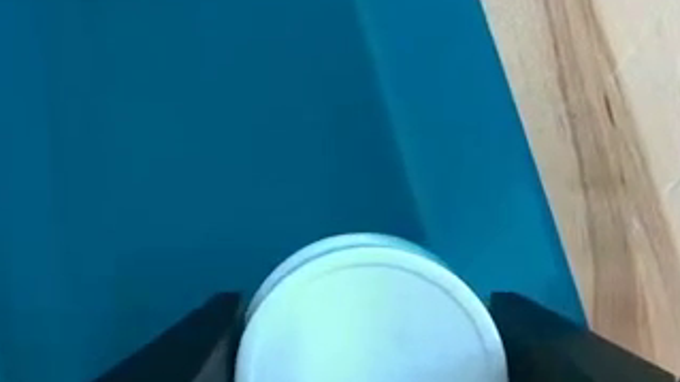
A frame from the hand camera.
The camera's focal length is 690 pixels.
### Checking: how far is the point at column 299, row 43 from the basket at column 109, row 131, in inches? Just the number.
1.9

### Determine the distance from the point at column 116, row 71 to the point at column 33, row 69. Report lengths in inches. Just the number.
0.8

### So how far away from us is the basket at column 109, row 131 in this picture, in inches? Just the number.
6.4

